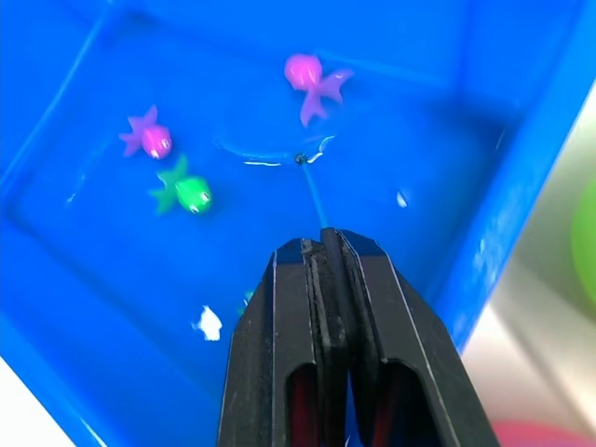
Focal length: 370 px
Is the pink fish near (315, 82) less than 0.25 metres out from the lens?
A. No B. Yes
B

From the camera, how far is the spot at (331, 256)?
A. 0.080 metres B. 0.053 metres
A

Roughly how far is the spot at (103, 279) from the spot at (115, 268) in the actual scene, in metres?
0.008 metres.

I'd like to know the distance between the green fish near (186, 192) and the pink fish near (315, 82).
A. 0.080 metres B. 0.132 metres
A

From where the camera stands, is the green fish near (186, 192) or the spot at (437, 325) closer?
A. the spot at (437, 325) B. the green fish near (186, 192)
A

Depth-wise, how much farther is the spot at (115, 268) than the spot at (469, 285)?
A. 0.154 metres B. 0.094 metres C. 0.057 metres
B

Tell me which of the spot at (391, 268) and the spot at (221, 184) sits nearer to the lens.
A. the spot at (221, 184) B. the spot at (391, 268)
B

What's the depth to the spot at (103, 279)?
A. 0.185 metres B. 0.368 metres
A

